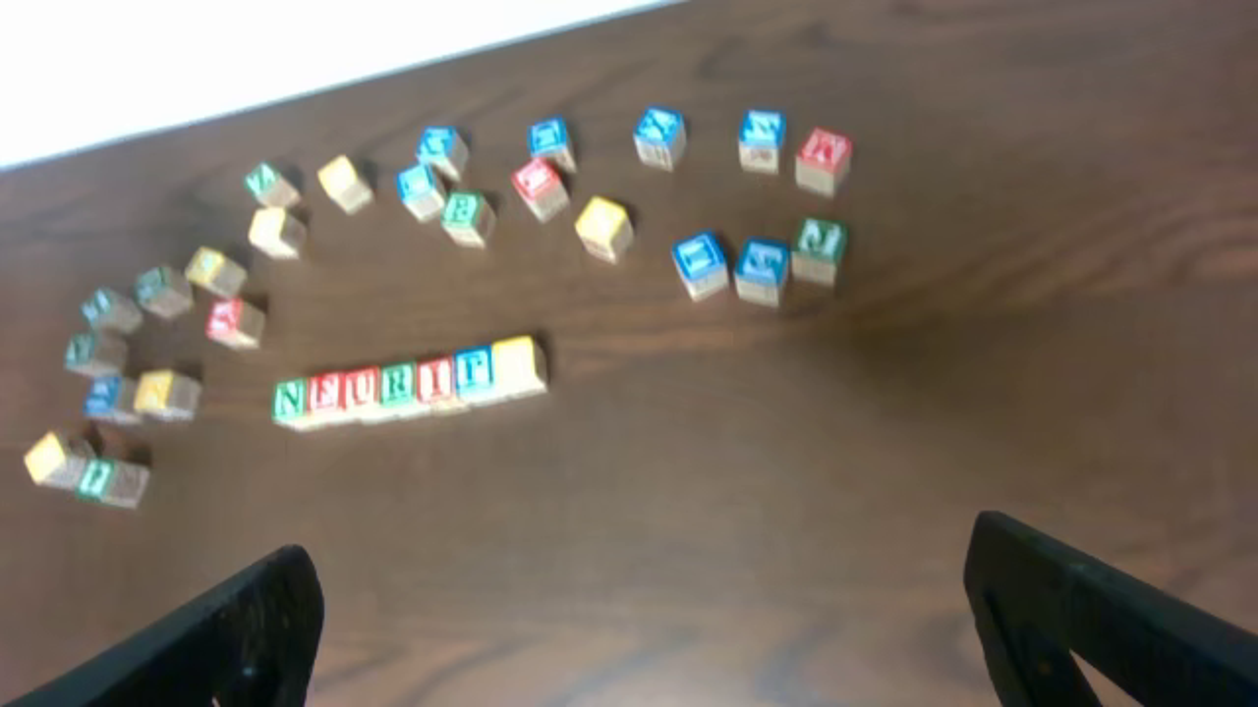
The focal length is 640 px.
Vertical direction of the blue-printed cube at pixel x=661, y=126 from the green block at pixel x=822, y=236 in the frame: up
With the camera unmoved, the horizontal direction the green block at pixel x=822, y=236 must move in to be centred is left.
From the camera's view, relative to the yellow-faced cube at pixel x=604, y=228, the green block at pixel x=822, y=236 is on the right.
